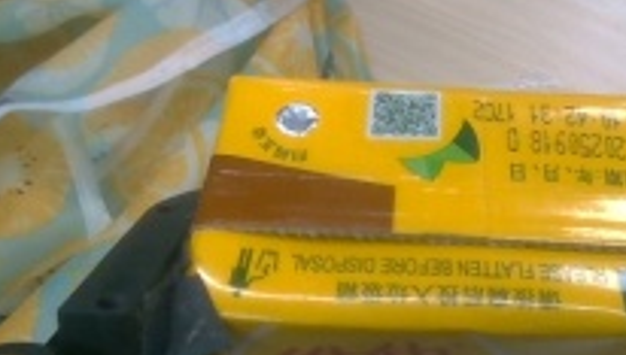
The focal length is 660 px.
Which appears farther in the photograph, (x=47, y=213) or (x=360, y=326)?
(x=47, y=213)

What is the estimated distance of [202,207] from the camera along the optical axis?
0.080 metres

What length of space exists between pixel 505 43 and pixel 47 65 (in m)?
0.225

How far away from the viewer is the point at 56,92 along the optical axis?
186 millimetres

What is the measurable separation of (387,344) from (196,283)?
22 millimetres

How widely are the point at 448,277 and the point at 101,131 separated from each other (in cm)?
14.4

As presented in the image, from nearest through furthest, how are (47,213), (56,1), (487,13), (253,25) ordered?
(47,213)
(253,25)
(56,1)
(487,13)

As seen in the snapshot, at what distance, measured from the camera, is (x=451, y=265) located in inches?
2.88

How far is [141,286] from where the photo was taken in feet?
0.238

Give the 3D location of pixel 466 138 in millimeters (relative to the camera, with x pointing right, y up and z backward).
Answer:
(20, 5, -84)

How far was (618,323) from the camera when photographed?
2.71 inches

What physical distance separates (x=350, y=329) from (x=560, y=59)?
0.954ft

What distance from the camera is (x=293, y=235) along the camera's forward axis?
77 millimetres

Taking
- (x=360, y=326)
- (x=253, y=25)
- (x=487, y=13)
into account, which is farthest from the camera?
(x=487, y=13)

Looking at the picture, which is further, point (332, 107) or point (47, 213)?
point (47, 213)

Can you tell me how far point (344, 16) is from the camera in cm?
27.6

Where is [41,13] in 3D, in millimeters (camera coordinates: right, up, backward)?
(-112, 68, -284)

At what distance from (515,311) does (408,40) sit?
0.918 feet

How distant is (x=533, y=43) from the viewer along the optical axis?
1.086 ft

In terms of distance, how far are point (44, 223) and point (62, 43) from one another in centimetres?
13.0

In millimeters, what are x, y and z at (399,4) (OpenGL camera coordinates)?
(47, 93, -351)

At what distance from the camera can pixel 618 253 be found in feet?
0.240
